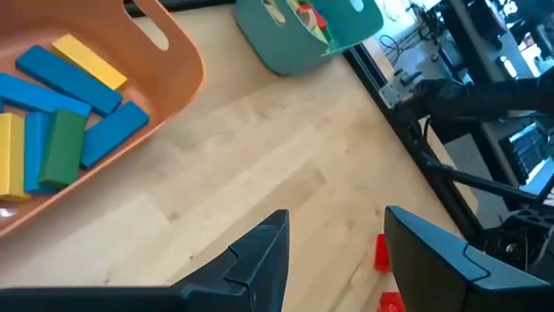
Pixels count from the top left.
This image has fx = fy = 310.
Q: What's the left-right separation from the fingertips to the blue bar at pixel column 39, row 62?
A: 278 mm to the left
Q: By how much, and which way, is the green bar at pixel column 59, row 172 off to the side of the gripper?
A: 227 mm to the left
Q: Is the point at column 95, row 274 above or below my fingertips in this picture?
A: below
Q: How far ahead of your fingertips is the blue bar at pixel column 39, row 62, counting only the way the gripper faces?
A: 226 mm
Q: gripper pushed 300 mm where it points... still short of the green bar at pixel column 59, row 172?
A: no
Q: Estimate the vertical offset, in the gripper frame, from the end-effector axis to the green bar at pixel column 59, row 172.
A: 36 mm down
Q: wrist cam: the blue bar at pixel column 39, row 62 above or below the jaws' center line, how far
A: 56 mm up
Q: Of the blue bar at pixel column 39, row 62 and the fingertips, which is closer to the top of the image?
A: the blue bar at pixel column 39, row 62
